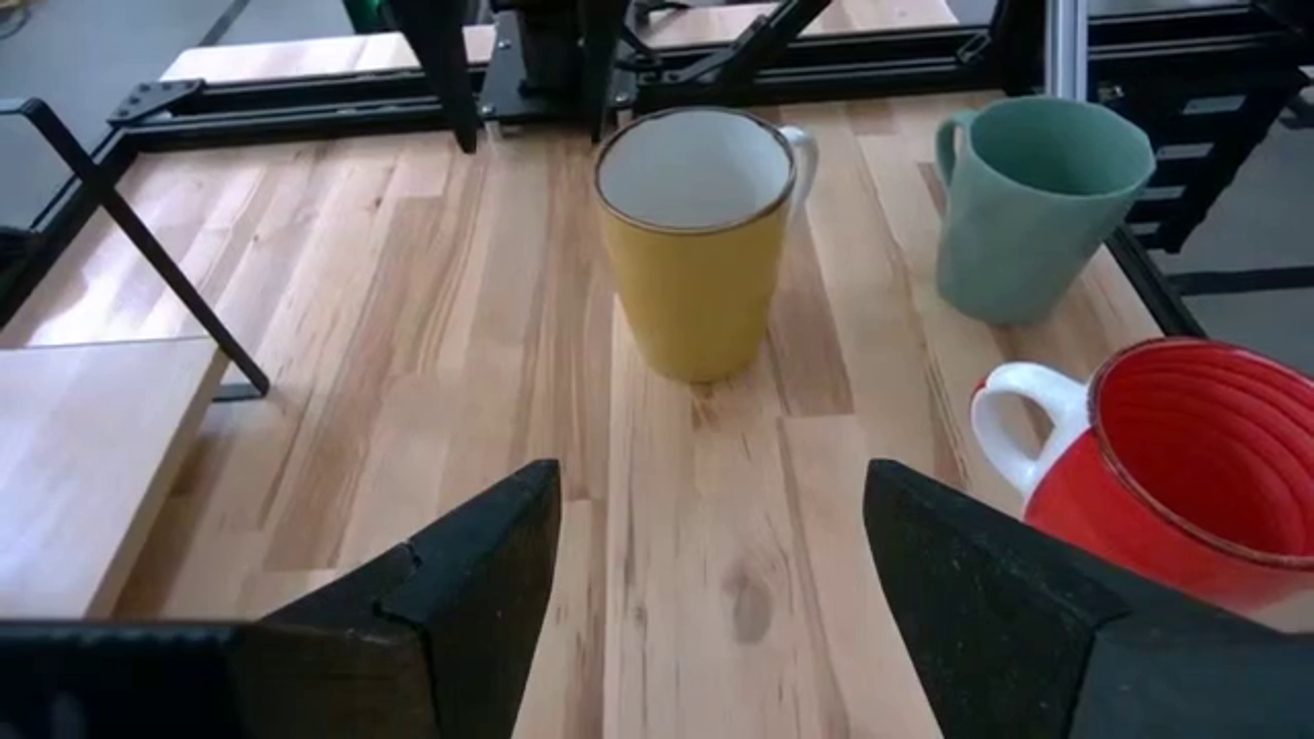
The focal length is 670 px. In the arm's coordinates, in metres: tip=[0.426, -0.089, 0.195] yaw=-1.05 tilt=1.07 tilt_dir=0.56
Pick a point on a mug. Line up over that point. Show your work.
Mug: pixel (705, 173)
Spot straight below the gripper: below the image
Offset right in the image ≈ 0.004 m
Offset up in the image ≈ 0.227 m
Image right, in the arm's axes = (cos(yaw), sin(yaw)) = (cos(-1.05), sin(-1.05)) = (0.498, -0.867)
Image up, in the arm's axes = (-sin(yaw), cos(yaw)) = (0.867, 0.498)
Move = offset right × image right + offset up × image up = 0.004 × (0.498, -0.867) + 0.227 × (0.867, 0.498) = (0.199, 0.110) m
New position = tip + move = (0.426, -0.089) + (0.199, 0.110) = (0.625, 0.021) m
Distance to move = √(0.199² + 0.110²) = 0.227 m
Lined up to begin with (within 0.02 m)? 0.227 ≥ 0.02, so no
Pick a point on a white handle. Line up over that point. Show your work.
White handle: pixel (1019, 378)
Spot straight below the gripper: below the image
Offset right in the image ≈ 0.122 m
Offset up in the image ≈ 0.112 m
Image right, in the arm's axes = (cos(yaw), sin(yaw)) = (cos(-1.05), sin(-1.05)) = (0.498, -0.867)
Image up, in the arm's axes = (-sin(yaw), cos(yaw)) = (0.867, 0.498)
Move = offset right × image right + offset up × image up = 0.122 × (0.498, -0.867) + 0.112 × (0.867, 0.498) = (0.158, -0.050) m
New position = tip + move = (0.426, -0.089) + (0.158, -0.050) = (0.584, -0.139) m
Distance to move = √(0.158² + (-0.050)²) = 0.166 m
Lined up to begin with (within 0.02 m)? 0.166 ≥ 0.02, so no
